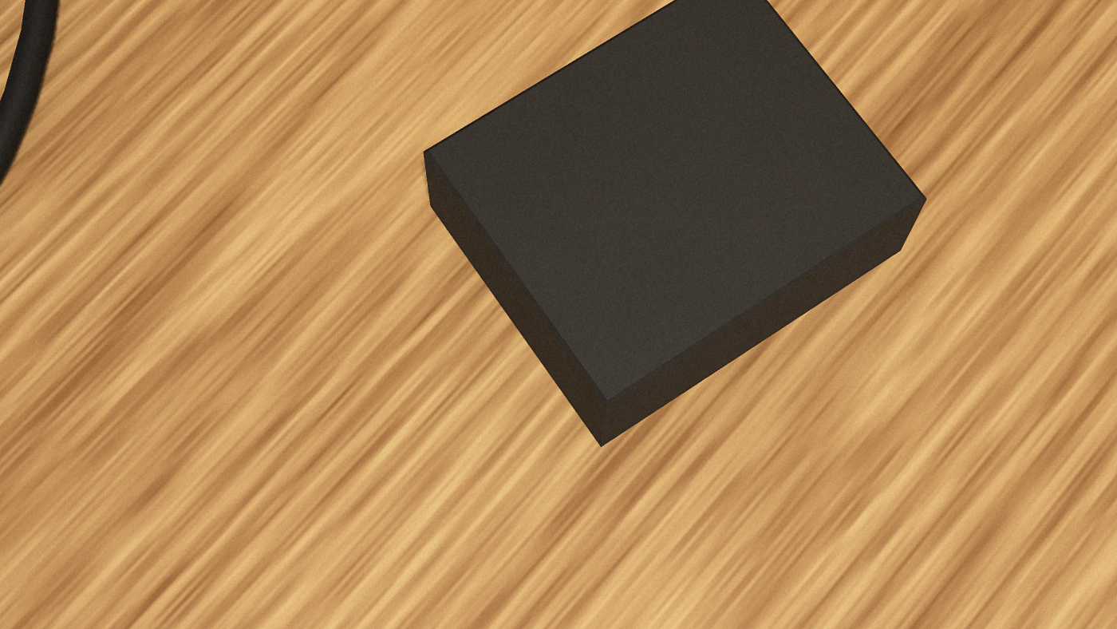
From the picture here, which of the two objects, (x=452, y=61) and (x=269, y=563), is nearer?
(x=269, y=563)

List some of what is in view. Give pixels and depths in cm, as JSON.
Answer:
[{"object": "box", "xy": [669, 203], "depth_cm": 33.3}]

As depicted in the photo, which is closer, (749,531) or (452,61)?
(749,531)

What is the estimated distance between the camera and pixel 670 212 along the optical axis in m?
0.332

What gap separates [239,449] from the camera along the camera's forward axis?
0.345m

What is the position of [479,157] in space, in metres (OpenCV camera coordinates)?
(-0.014, -0.028, 0.336)

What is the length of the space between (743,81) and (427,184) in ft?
0.216

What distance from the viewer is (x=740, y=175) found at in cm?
33.5

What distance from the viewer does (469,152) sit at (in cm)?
33.6

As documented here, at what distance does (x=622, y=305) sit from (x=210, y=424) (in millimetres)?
82

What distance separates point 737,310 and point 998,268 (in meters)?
0.063

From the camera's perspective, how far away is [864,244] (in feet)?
1.101

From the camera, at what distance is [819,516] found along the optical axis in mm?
342

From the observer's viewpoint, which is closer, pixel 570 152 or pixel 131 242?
pixel 570 152

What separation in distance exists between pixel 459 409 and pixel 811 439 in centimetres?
6.6

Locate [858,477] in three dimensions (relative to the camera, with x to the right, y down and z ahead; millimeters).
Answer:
(56, 30, 344)

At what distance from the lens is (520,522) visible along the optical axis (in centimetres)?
34.1

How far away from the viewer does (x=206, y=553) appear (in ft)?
1.109
